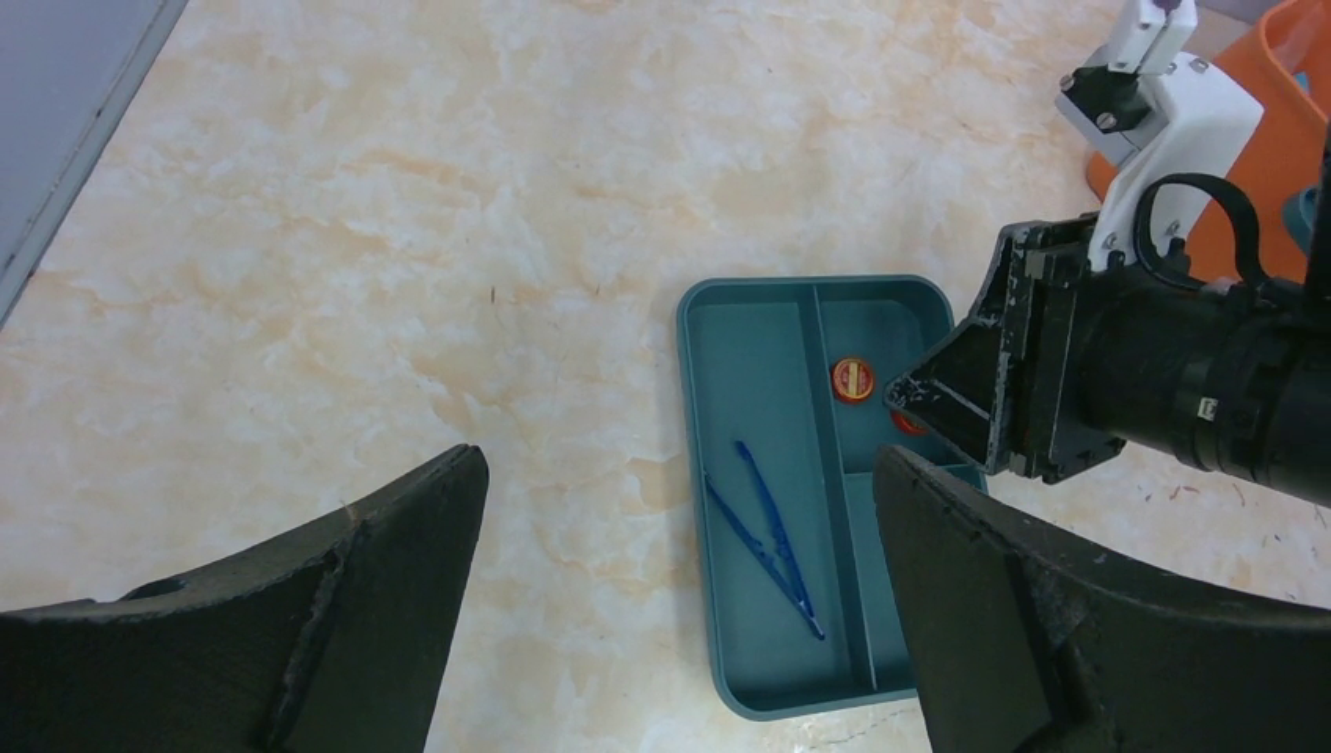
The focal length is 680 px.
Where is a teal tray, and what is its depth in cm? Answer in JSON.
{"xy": [769, 330], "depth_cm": 38.3}
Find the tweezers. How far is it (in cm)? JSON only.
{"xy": [791, 587], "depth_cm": 34.7}
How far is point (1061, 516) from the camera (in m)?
0.387
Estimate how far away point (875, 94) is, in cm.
44.0
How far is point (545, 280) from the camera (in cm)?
36.8
